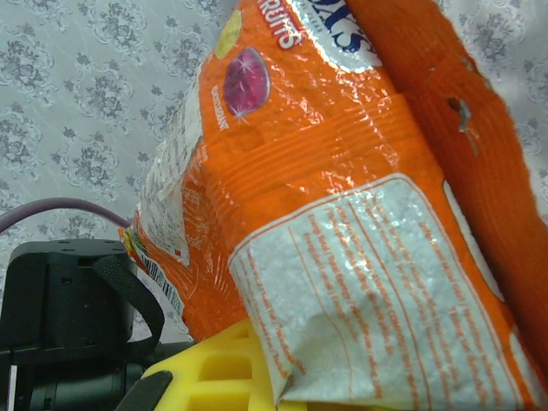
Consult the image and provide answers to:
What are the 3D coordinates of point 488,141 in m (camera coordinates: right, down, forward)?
(0.034, -0.010, 0.053)

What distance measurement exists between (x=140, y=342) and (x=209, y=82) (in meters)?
0.200

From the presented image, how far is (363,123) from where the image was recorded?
0.061 meters

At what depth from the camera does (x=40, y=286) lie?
18.2cm

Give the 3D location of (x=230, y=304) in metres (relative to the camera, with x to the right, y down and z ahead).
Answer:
(-0.013, 0.030, 0.103)

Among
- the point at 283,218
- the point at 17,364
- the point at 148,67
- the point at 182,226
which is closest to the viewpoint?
the point at 283,218

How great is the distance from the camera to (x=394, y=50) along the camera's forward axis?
2.43 inches

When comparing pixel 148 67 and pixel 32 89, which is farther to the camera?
pixel 148 67

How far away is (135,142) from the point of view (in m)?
0.436

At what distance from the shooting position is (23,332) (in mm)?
178

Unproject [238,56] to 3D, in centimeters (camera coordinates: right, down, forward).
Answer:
(-0.7, -3.1, 7.1)

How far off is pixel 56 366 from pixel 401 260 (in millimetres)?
218

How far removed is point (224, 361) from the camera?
0.071 metres

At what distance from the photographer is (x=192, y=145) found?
0.246ft

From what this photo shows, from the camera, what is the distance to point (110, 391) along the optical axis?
200mm

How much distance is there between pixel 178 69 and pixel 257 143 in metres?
0.433

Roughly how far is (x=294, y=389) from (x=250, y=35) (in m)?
0.068

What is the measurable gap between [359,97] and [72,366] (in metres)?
0.223

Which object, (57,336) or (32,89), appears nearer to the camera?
(57,336)

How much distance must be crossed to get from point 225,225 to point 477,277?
0.044 metres

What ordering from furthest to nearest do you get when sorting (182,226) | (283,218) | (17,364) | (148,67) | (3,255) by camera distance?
1. (148,67)
2. (3,255)
3. (17,364)
4. (182,226)
5. (283,218)

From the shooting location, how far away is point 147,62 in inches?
16.83

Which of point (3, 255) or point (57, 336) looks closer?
point (57, 336)
